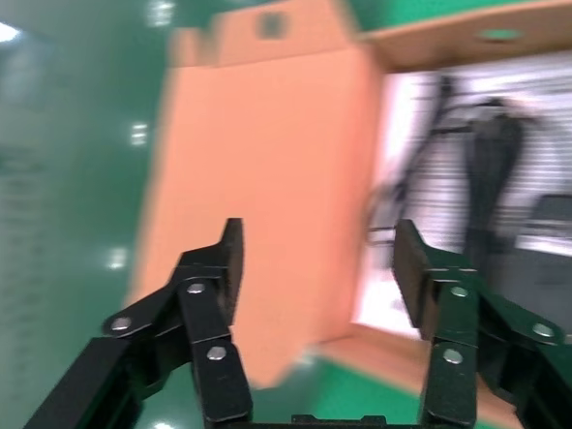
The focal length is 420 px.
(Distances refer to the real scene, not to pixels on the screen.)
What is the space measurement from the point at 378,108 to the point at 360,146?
0.117 feet

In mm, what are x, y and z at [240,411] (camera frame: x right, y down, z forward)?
(-9, 38, 80)

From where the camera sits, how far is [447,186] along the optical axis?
0.987ft

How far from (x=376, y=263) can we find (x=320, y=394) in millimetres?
134

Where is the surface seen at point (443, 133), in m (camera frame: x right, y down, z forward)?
(0.116, -0.060, 0.306)

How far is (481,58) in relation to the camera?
0.951 feet

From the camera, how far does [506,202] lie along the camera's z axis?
273 mm

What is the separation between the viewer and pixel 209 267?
0.131 m

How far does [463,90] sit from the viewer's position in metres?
0.299

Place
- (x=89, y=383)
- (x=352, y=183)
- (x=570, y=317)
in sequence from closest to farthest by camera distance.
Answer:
(x=89, y=383)
(x=570, y=317)
(x=352, y=183)

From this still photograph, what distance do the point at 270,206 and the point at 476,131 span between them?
0.181m

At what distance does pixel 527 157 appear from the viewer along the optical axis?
0.267 metres

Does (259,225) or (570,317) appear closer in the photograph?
(570,317)

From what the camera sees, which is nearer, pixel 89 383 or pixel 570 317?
pixel 89 383

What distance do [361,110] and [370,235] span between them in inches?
3.93

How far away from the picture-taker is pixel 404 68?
0.333 metres

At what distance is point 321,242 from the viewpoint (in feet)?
1.143

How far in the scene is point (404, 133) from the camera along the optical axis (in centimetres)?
32.9

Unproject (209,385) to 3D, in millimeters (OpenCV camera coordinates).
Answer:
(-16, 35, 86)

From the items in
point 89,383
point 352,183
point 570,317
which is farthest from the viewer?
point 352,183

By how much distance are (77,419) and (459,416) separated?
0.072 m

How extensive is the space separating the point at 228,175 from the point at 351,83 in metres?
0.154

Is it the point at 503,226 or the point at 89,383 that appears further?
the point at 503,226
